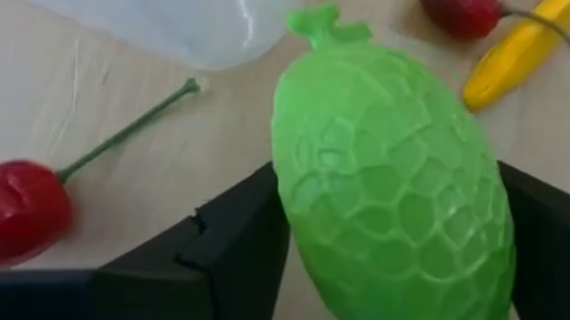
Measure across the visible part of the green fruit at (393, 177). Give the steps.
True span ≈ 3.9 cm
Endpoints: (281, 206), (493, 153)
Span in the image = √((493 − 281)² + (206 − 153)²) = 219 px
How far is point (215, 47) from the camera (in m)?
0.128
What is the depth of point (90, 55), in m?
0.124
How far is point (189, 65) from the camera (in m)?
0.126
